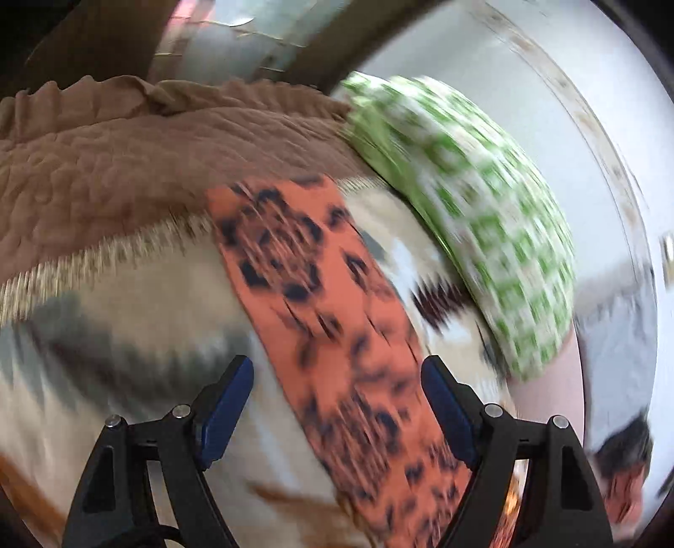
hey which is further back, the spot at pixel (411, 269) or the spot at pixel (457, 415)
(a) the spot at pixel (411, 269) (b) the spot at pixel (457, 415)
=> (a)
Estimate depth: the spot at pixel (299, 399).
(a) 57 mm (b) 117 mm (c) 169 mm (d) 82 mm
=> (b)
How far is the spot at pixel (169, 193) from where the picture was taken?
(a) 197 mm (b) 103 mm (c) 379 mm
=> (b)
